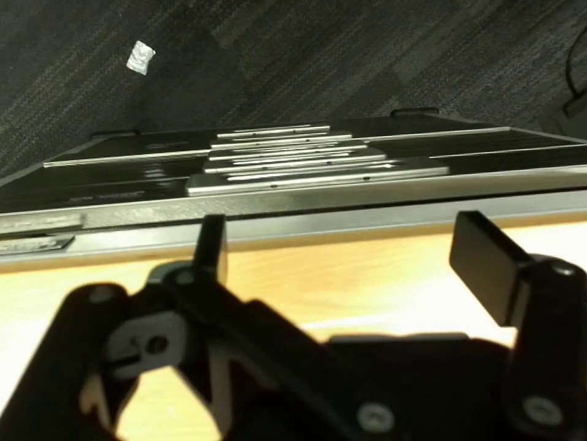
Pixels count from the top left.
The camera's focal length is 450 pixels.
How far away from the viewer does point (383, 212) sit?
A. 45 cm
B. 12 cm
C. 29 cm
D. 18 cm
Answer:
C
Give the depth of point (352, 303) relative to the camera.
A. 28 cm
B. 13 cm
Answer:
A
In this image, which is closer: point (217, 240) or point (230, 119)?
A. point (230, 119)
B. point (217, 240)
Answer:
B
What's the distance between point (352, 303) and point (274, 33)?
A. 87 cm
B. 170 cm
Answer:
A
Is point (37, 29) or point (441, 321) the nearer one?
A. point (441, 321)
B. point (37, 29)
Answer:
A
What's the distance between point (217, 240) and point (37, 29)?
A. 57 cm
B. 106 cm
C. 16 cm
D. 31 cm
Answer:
B
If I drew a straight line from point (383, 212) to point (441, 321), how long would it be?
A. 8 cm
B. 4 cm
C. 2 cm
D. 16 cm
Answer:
A
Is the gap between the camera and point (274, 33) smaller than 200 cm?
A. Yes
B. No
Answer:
A
